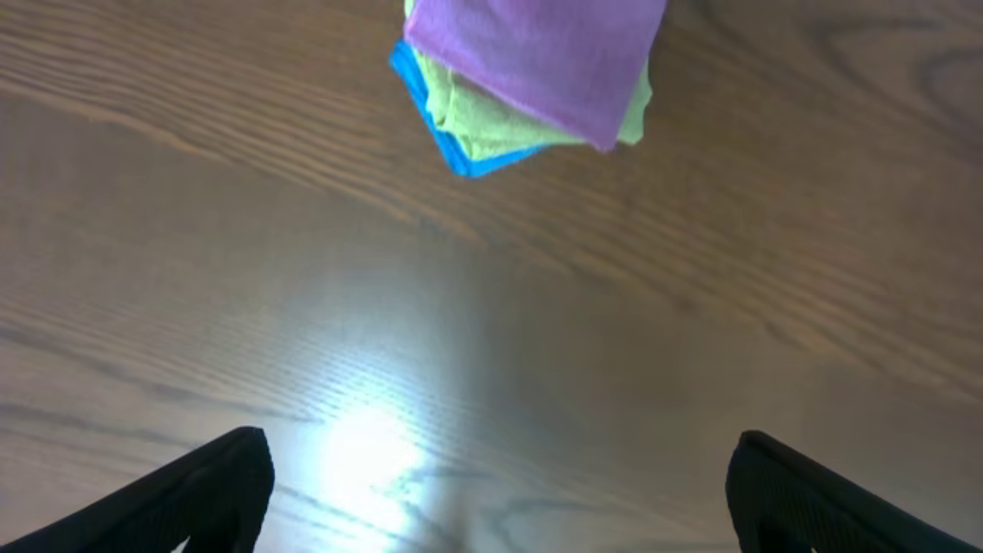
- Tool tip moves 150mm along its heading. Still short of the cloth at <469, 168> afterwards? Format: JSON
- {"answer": true}
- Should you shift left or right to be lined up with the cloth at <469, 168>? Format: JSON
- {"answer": "left"}
